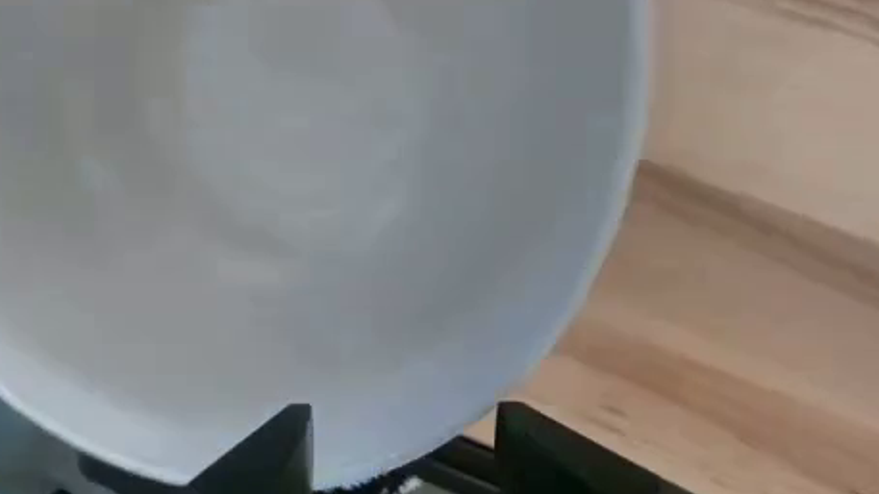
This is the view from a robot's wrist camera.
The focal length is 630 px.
Q: in the gripper frame, how should the end effector translate to align with the white bowl at x=227, y=206, in mm? Roughly is fine. Answer in a sentence.
Depth aside, aligning with the white bowl at x=227, y=206 needs a move of 47 millimetres to the left and 24 millimetres up.
Robot, how far forward along the gripper's axis is the white bowl at x=227, y=206 from your fingertips, in mm? Roughly is fine. Answer in a sentence.
To be level with the white bowl at x=227, y=206, the gripper must still advance 88 millimetres.
